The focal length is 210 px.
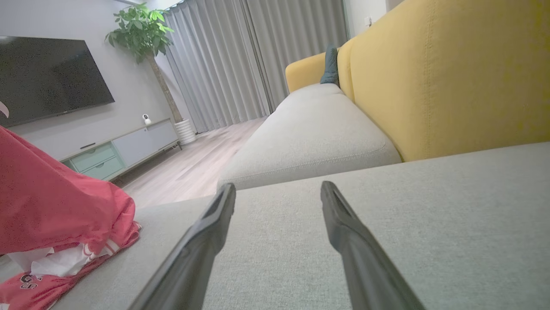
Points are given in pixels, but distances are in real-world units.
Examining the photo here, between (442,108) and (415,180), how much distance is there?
0.226m

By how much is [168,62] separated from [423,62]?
4328 mm

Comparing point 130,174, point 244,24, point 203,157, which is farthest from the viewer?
point 244,24

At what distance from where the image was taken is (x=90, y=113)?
91.30 inches

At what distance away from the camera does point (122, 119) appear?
8.861ft

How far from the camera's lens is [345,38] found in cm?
309.9

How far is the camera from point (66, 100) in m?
2.034

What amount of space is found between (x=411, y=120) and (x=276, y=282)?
47.9 cm

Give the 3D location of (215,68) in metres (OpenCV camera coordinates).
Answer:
(-1.039, -1.787, 3.627)

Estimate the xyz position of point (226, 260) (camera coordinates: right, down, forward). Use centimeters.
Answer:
(-6.1, 11.1, 26.6)

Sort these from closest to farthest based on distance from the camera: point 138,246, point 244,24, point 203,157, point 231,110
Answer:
point 138,246, point 203,157, point 244,24, point 231,110

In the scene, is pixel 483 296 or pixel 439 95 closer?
pixel 483 296

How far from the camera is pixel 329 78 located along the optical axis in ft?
7.137

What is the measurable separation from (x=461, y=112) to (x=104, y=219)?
0.690 meters

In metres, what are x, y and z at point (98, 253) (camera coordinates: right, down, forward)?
(-0.285, 0.131, 0.332)

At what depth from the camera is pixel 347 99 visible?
1232 millimetres

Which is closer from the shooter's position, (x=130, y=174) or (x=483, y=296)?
(x=483, y=296)

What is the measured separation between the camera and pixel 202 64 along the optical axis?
11.933 feet

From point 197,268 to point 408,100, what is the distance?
566mm

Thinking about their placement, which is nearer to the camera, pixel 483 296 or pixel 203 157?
pixel 483 296

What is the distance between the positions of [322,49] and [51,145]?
353.2 cm

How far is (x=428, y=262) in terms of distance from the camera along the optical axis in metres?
0.189

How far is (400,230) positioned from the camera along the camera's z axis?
22.9 centimetres
